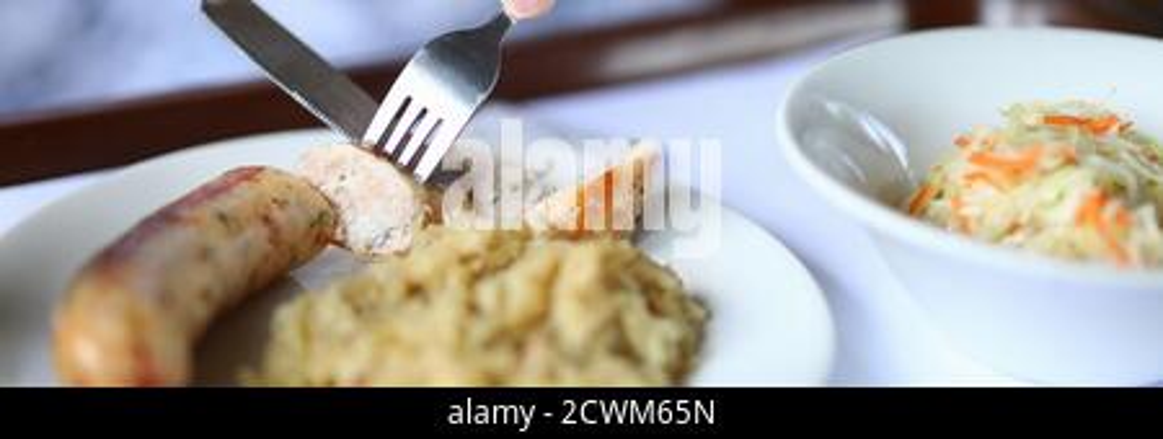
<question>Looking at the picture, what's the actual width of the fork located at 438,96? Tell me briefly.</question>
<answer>Best guess: 27mm.</answer>
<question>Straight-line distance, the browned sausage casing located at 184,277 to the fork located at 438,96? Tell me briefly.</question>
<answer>129mm</answer>
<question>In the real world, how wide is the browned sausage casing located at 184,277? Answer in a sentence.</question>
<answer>It measures about 32mm.</answer>
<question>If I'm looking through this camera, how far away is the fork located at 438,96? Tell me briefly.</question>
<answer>Looks like 609mm.</answer>
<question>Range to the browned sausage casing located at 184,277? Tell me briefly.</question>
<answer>About 510mm.</answer>
